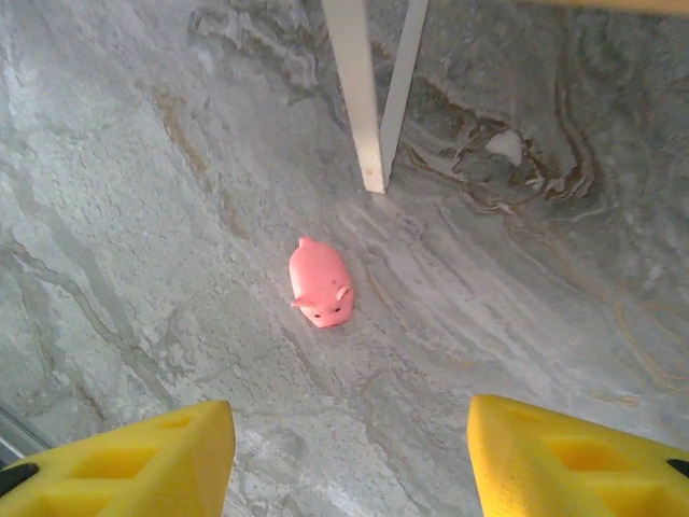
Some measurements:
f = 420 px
[request] the spot at pixel [245, 487] vs the white shelf leg seen at [361, 97], which is further away
Answer in JSON.
[reply] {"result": "spot at pixel [245, 487]"}
[request] What distance separates the white shelf leg seen at [361, 97] from the spot at pixel [245, 487] in inches? Answer in JSON.
[reply] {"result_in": 8.4}
[request] The spot at pixel [255, 467] is how far from the camera in inches? Answer in JSON.
[reply] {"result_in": 9.3}
[request] Need depth of the spot at pixel [309, 154] from the camera. In inches, please. Answer in JSON.
[reply] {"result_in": 10.2}
